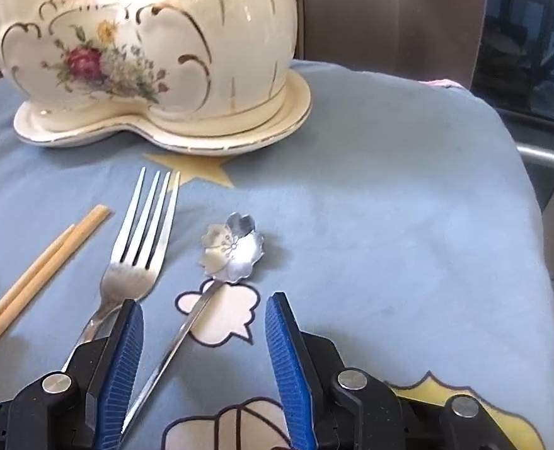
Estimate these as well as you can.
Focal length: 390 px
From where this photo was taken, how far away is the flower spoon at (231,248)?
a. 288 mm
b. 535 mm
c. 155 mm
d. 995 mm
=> c
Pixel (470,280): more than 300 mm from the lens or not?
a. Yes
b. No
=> b
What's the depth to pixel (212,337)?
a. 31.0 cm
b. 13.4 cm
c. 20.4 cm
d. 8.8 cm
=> b
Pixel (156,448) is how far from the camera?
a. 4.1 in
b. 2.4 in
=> a
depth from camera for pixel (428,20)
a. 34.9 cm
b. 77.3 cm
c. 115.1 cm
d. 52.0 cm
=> a
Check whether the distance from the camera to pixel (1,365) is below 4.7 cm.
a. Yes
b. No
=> b
